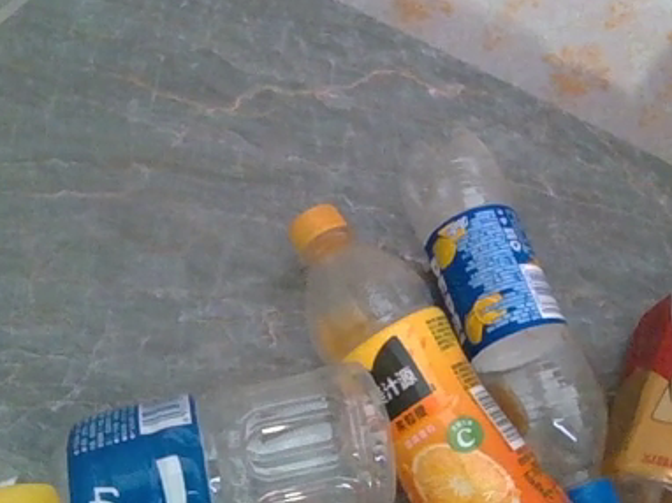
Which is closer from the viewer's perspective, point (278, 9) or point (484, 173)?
point (484, 173)

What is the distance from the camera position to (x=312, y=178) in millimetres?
438

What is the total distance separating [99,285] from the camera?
357 mm

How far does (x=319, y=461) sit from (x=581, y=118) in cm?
41.4

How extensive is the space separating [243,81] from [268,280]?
156 mm

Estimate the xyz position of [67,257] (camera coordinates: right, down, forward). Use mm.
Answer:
(-135, 3, 360)

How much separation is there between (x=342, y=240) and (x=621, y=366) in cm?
20.5

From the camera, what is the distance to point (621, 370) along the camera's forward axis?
42.4 centimetres

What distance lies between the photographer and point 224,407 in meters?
0.27

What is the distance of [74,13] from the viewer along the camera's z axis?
45.9 centimetres

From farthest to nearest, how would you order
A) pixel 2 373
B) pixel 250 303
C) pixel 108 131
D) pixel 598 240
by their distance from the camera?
pixel 598 240
pixel 108 131
pixel 250 303
pixel 2 373

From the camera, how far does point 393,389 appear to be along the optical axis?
313 mm

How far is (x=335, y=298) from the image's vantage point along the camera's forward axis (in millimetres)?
339

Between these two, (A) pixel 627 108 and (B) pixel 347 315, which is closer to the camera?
(B) pixel 347 315

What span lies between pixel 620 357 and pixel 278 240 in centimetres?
22.8

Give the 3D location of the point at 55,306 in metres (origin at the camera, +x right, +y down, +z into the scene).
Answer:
(-0.134, 0.027, 0.344)

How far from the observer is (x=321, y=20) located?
1.751 ft

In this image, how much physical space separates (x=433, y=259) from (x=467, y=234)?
0.096 feet

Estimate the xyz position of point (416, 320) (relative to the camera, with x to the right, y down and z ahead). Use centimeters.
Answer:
(3.8, 3.3, 32.3)

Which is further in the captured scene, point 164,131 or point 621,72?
point 621,72

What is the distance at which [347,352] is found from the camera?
32.5 cm

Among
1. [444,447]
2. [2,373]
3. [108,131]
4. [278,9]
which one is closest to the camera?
[444,447]

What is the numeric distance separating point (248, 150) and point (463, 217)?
143 mm
